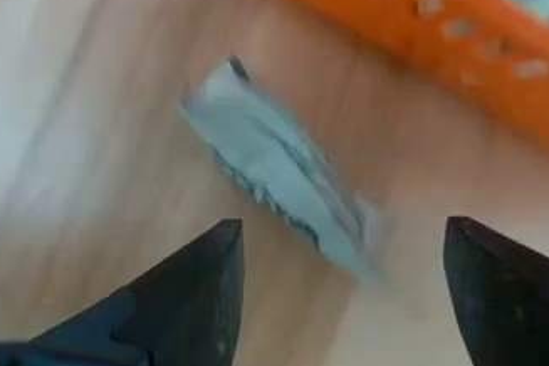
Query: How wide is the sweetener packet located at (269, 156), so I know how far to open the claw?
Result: 0.016 m
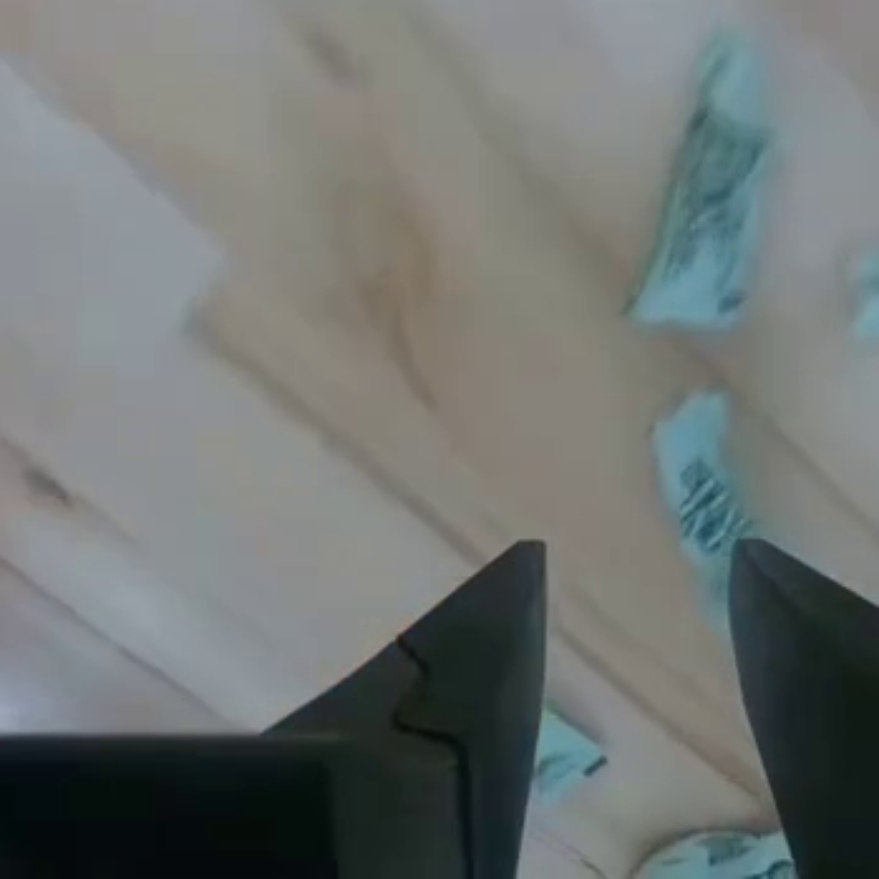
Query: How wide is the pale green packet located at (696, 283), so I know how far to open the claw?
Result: 0.018 m
